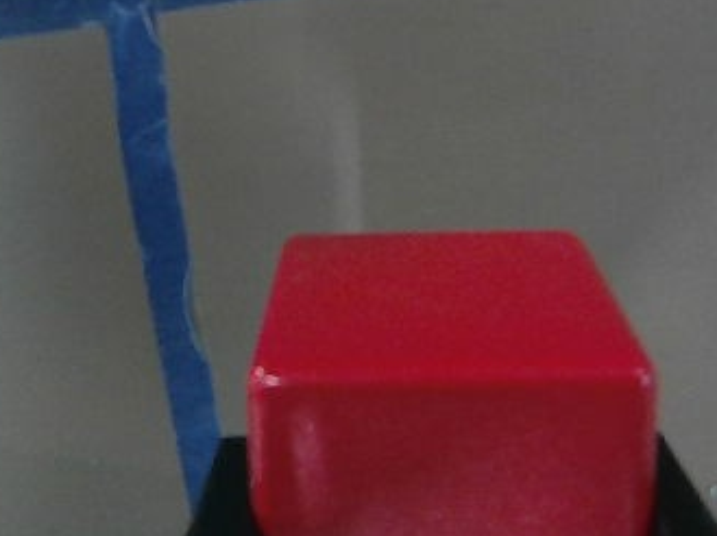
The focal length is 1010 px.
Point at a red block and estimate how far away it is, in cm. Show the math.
Location: (454, 384)
Edge pixels: (249, 439), (654, 439)
Size in the image = 654 − 249 = 405 px
Real size ≈ 5.1 cm
Distance = focal length × real size ÷ size in the image = 1010 × 5.1 ÷ 405 = 12.7 cm
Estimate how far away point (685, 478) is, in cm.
13.7
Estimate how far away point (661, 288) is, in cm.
21.0
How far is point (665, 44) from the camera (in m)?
0.197
